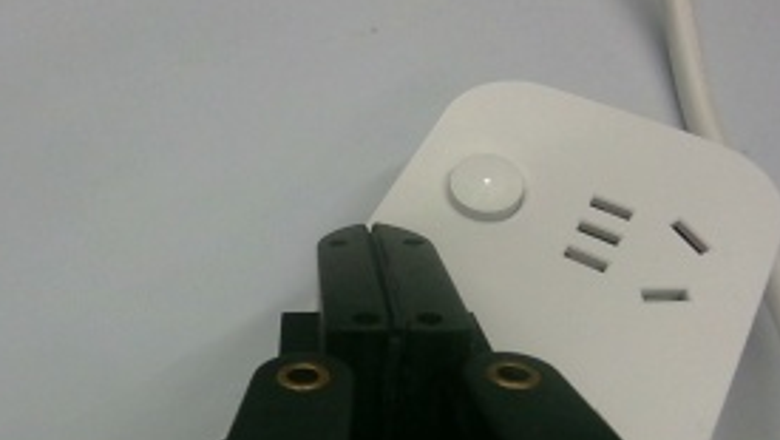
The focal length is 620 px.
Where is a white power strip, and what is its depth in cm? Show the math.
Pixel: (605, 299)
Edge pixels: (439, 123), (744, 345)
Size in the image = √((744 − 439)² + (345 − 123)²) = 377 px
True size ≈ 7.1 cm
Distance from the camera = focal length × true size ÷ size in the image = 620 × 7.1 ÷ 377 = 11.7 cm
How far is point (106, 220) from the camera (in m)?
0.168
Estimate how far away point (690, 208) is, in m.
0.116
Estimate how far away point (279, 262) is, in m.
0.156
